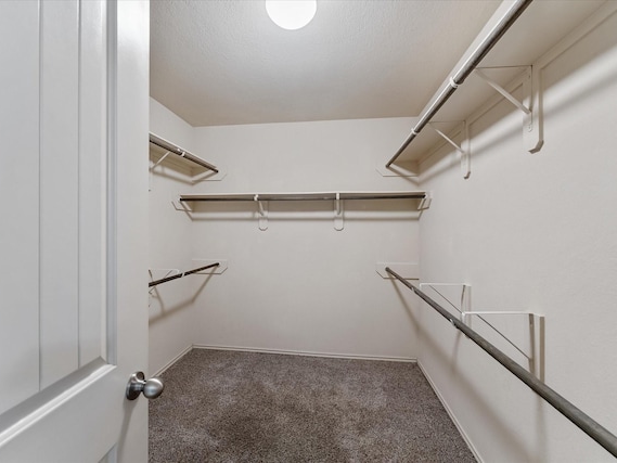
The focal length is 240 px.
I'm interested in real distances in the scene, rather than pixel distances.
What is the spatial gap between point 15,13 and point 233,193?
79.8 inches

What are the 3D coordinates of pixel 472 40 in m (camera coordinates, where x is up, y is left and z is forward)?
(1.06, -0.90, 1.37)

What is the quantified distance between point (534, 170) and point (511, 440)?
1.17m

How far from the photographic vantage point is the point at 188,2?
1.08 m

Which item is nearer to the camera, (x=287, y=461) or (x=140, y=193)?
(x=140, y=193)

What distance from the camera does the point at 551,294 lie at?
930 millimetres

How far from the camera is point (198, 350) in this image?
91.1 inches

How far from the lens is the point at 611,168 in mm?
750

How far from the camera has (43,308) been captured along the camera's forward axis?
36 centimetres

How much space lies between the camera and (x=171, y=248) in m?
2.06

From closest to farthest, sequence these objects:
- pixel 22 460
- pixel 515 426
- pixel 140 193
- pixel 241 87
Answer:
pixel 22 460 < pixel 140 193 < pixel 515 426 < pixel 241 87

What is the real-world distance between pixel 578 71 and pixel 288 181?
1.86m

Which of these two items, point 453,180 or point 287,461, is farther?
point 453,180

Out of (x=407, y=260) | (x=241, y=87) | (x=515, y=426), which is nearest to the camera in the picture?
(x=515, y=426)

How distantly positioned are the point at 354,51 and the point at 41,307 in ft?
5.68

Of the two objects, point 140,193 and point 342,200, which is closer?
point 140,193

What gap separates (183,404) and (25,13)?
80.0 inches

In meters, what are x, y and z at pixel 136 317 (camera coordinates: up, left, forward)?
(-0.22, 0.44, 0.57)

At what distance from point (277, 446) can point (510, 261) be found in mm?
1548

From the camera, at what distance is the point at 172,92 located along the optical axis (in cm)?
177

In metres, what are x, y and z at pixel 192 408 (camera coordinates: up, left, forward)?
(-1.20, 0.80, 1.57)

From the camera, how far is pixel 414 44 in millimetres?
1388

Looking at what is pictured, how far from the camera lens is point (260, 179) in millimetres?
2361
